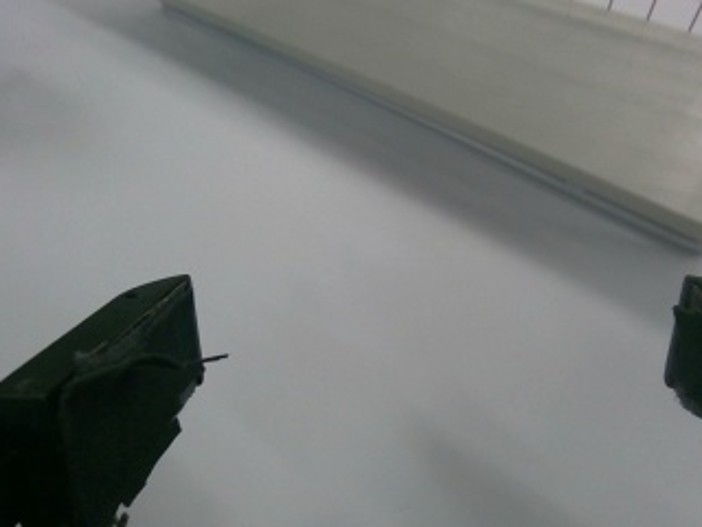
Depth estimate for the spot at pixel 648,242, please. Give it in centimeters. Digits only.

19.6

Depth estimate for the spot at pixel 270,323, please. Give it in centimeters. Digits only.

19.3

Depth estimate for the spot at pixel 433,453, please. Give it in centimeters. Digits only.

15.7

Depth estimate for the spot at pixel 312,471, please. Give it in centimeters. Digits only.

15.8

